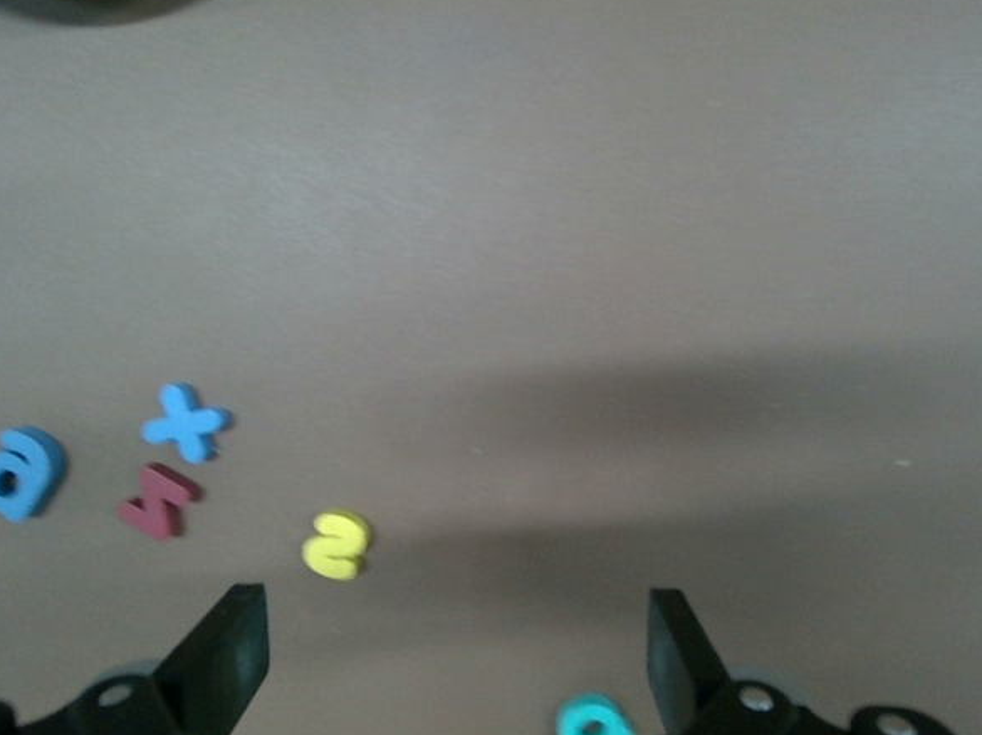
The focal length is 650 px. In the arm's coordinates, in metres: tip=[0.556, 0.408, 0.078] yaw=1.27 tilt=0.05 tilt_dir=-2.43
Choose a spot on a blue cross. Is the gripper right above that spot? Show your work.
Blue cross: at (190, 427)
Spot straight below the gripper: (486, 503)
Error right in the image: about -0.110 m
Error up in the image: about 0.031 m
Image right, in the arm's axes = (cos(yaw), sin(yaw)) = (cos(1.27), sin(1.27)) = (0.296, 0.955)
Image up, in the arm's axes = (-sin(yaw), cos(yaw)) = (-0.955, 0.296)
Move = error right * image right + error up * image up = -0.110 * (0.296, 0.955) + 0.031 * (-0.955, 0.296) = (-0.062, -0.096) m
Target = tip + move = (0.556, 0.408) + (-0.062, -0.096) = (0.494, 0.312) m
Distance to move = sqrt((-0.062)^2 + (-0.096)^2) = 0.114 m
Lined up (within 0.02 m)? 0.114 >= 0.02, so no
